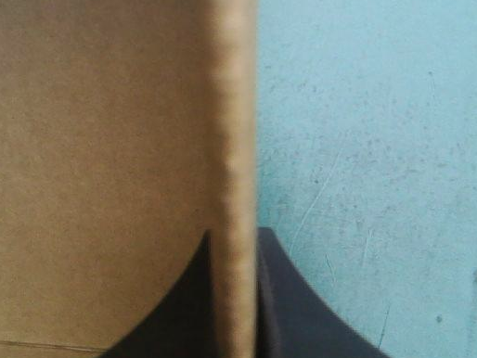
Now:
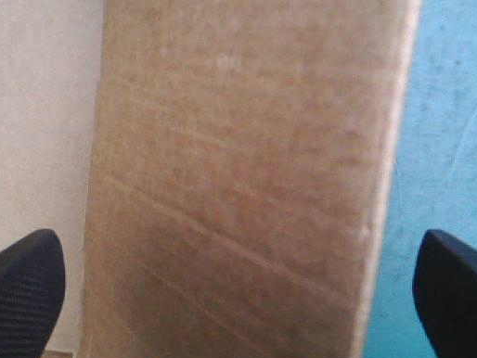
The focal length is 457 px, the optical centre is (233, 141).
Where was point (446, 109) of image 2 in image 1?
[353, 233]
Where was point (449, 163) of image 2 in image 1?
[359, 264]
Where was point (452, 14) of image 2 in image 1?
[347, 182]
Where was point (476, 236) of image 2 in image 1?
[383, 309]
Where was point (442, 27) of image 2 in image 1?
[343, 189]
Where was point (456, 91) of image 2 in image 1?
[356, 222]
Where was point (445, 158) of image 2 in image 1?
[357, 261]
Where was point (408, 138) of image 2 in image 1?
[334, 250]
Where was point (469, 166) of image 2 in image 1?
[371, 265]
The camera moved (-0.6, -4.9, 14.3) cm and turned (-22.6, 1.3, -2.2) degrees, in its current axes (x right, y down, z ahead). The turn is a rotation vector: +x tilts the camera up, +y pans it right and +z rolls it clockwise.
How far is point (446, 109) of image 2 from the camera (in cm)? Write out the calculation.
In image 1: (353, 233)
Lens distortion: small
Without the rotation = (353, 233) rotated by (22.6, -1.3, 2.2) degrees = (341, 55)
Parallax in x = 341 − 446 = -105 px
Pixels from centre = 341 − 233 = 108 px
Depth = (focal length × move right − pixels from centre × move ahead) ÷ parallax = (457 × (-0.6) − 108 × 14.3) ÷ (-105) = (-274.2 − 1544.4) ÷ (-105) = -1818.6 ÷ (-105) = 17.3 cm
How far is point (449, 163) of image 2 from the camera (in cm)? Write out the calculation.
In image 1: (359, 264)
Lens distortion: small
Without the rotation = (359, 264) rotated by (22.6, -1.3, 2.2) degrees = (343, 85)
Parallax in x = 343 − 449 = -106 px
Pixels from centre = 343 − 233 = 110 px
Depth = (focal length × move right − pixels from centre × move ahead) ÷ parallax = (457 × (-0.6) − 110 × 14.3) ÷ (-106) = (-274.2 − 1573) ÷ (-106) = -1847.2 ÷ (-106) = 17.4 cm
